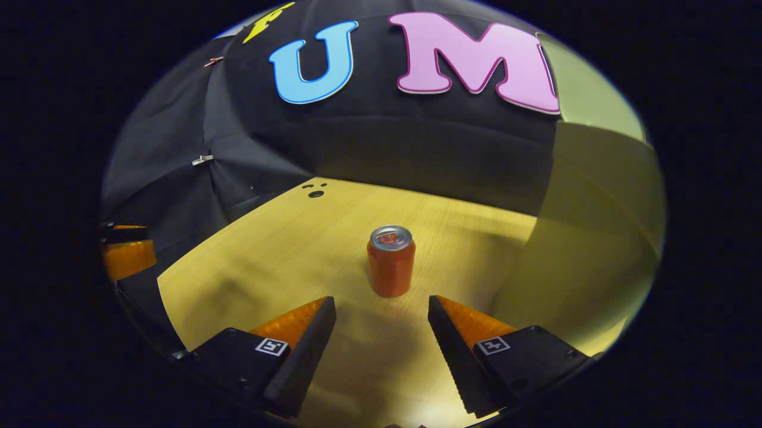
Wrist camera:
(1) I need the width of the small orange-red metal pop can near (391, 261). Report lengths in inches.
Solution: I'd say 2.4 inches.
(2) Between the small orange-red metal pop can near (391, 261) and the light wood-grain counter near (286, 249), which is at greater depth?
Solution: Looks like the light wood-grain counter.
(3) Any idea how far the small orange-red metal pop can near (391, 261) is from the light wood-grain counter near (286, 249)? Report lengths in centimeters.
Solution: I'd say 27.4 centimeters.
